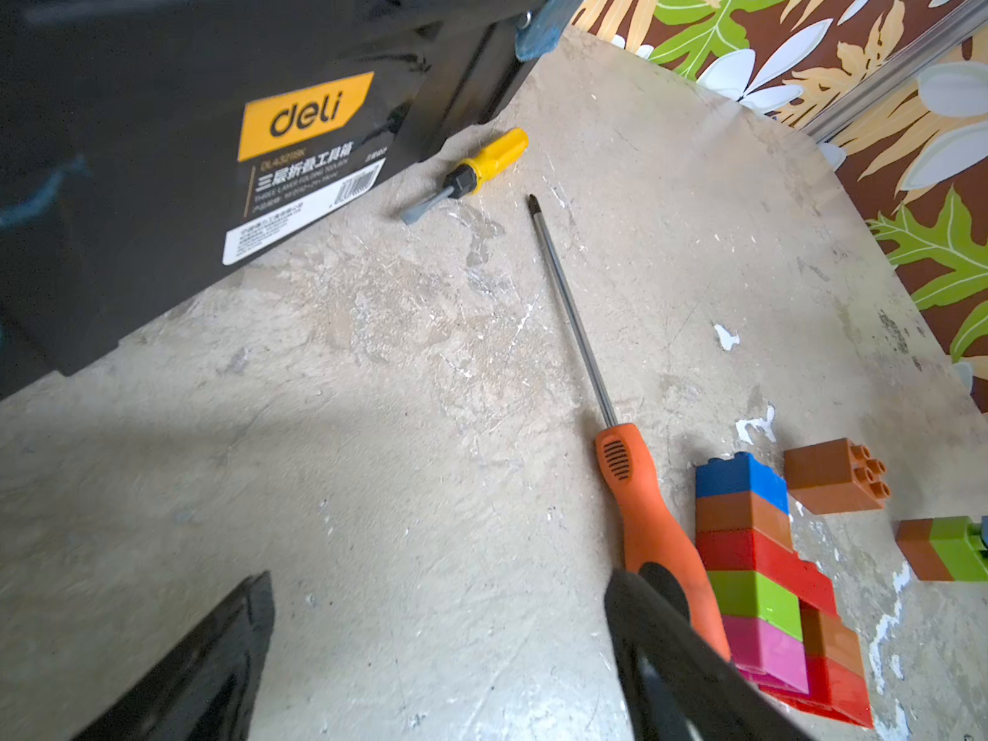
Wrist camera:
1. Project the centers of the yellow-handled screwdriver at pixel 501,152 and the orange-handled screwdriver at pixel 657,541 onto the image's horizontal axis. Which end of the resulting interval, left or right, comes from the orange-handled screwdriver at pixel 657,541?
right
2. With pixel x increasing to the right, is the image centre's x minus the longer blue brick at pixel 740,474's x-coordinate positive or negative?
negative
3. Swiping the longer blue brick at pixel 740,474 away from the gripper: right or left, from the camera's view?
right
4. Working up from the photo's lower edge, would the yellow-handled screwdriver at pixel 501,152 be met later than the orange-handled screwdriver at pixel 657,541?
yes
5. If a finger tracing straight across the picture must touch the orange-handled screwdriver at pixel 657,541 before the yellow-handled screwdriver at pixel 501,152, does it start from the left or right?
right
